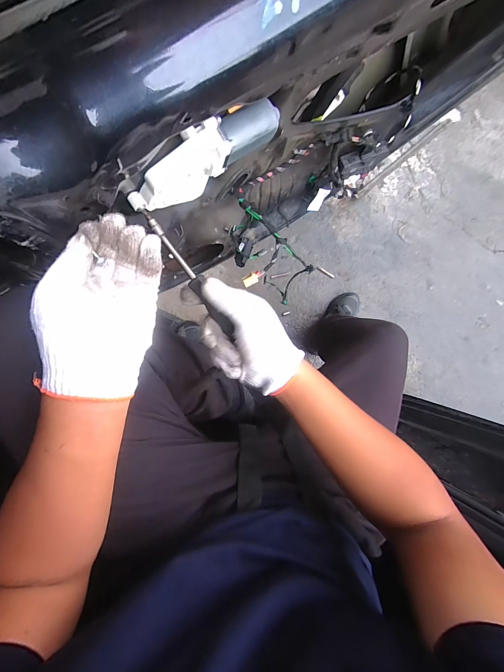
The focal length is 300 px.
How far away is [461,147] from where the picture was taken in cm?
115.8

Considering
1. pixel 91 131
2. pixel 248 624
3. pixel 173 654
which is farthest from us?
pixel 248 624

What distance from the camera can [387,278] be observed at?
1193mm

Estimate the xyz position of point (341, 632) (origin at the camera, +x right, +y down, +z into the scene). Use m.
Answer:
(0.070, 0.231, 0.234)

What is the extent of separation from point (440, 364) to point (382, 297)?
38.3cm

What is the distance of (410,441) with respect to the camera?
64.4 centimetres

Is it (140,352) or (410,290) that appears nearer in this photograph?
(140,352)

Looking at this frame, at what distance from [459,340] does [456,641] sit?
126.2 centimetres

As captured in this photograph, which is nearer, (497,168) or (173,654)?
(173,654)

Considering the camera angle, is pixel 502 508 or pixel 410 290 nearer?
pixel 502 508

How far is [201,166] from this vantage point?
1.009 ft

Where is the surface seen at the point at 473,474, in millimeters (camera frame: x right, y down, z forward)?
(413, 259, 560)

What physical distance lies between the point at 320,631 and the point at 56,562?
0.789 ft

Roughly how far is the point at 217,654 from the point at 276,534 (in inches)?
5.65

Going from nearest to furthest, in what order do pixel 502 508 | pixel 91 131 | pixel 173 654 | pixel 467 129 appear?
pixel 91 131, pixel 173 654, pixel 502 508, pixel 467 129

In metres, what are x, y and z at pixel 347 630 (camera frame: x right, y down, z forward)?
(0.075, 0.232, 0.236)

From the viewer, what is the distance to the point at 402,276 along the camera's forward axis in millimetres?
1195

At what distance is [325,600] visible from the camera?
0.903ft

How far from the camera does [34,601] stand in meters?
0.264

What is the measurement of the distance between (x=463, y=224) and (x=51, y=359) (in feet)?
4.798

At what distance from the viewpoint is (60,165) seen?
0.646ft

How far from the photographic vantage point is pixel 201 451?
1.356 feet

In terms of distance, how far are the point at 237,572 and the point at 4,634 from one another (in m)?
0.189
